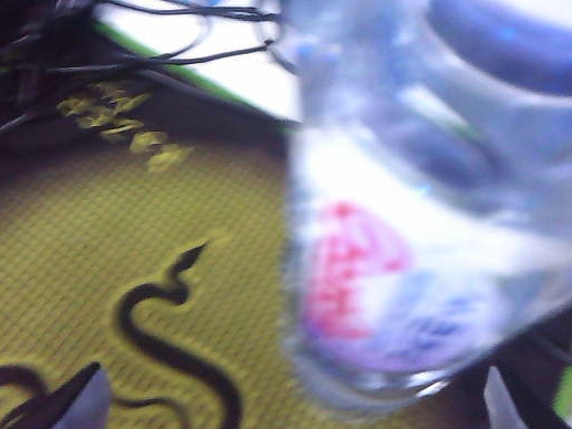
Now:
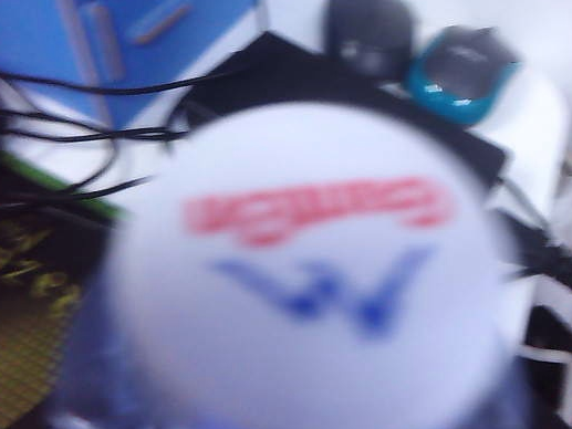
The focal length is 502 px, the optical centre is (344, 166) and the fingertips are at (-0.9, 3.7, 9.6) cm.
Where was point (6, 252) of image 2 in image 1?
[108, 111]
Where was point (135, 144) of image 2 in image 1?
[227, 23]
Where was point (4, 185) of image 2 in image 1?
[105, 51]
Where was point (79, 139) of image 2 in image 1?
[174, 13]
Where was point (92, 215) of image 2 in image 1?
[189, 81]
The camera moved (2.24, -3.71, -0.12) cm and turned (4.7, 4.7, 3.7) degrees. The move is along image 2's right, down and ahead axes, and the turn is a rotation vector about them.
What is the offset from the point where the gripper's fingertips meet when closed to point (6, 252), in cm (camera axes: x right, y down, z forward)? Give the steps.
Same point in image 1: (108, 111)
Lens distortion: small
Corrected for the turn = (108, 111) rotated by (-4.7, -4.7, -3.7) degrees = (55, 168)
Disparity in y = 168 - 252 = -84 px
Pixels from centre = 168 - 166 = 2 px
Depth = (focal length * move down - pixels from centre * move ahead) / disparity = (502 * (-3.71) - 2 * (-0.12)) / (-84) = (-1862.42 - (-0.24)) / (-84) = -1862.18 / (-84) = 22.2 cm
Right of the camera = (x - centre x) * depth / focal length = (6 - 344) * 22.2 / 502 = -14.9 cm
Down from the camera = (y - centre y) * depth / focal length = (252 - 166) * 22.2 / 502 = 3.8 cm
From the fingertips = (right, down, depth) - fingertips = (-14.9, 3.8, 22.2) - (-0.9, 3.7, 9.6) = (-14.0, 0.1, 12.6) cm
Between the fingers? no
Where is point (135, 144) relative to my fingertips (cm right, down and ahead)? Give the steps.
Same point in image 1: (227, 23)
Lens distortion: small
Corrected for the turn = (227, 23) rotated by (-4.7, -4.7, -3.7) degrees = (178, 73)
Disparity in y = 73 - 144 = -71 px
Pixels from centre = 73 - 166 = -93 px
Depth = (focal length * move down - pixels from centre * move ahead) / disparity = (502 * (-3.71) - (-93) * (-0.12)) / (-71) = (-1862.42 - 11.16) / (-71) = -1873.58 / (-71) = 26.4 cm
Right of the camera = (x - centre x) * depth / focal length = (135 - 344) * 26.4 / 502 = -11.0 cm
Down from the camera = (y - centre y) * depth / focal length = (144 - 166) * 26.4 / 502 = -1.2 cm
From the fingertips = (right, down, depth) - fingertips = (-11.0, -1.2, 26.4) - (-0.9, 3.7, 9.6) = (-10.1, -4.9, 16.8) cm
Between the fingers? no
